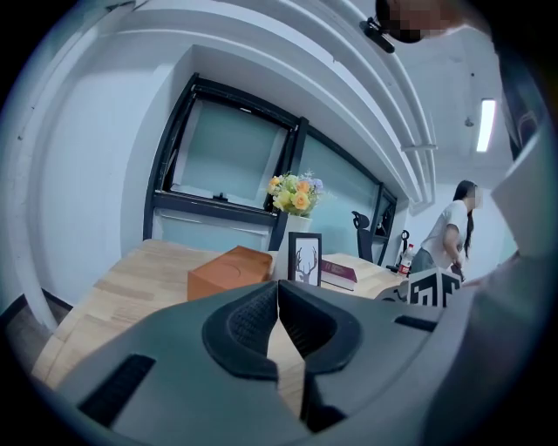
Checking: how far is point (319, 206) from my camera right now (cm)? 131.4 cm, roughly.
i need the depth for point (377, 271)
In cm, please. 70.5 cm.
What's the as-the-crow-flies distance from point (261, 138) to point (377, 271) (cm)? It comes to 128.6 cm.
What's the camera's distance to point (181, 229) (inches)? Maybe 30.4 in.
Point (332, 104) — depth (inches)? Around 30.1 in.
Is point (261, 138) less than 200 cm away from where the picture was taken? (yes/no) yes
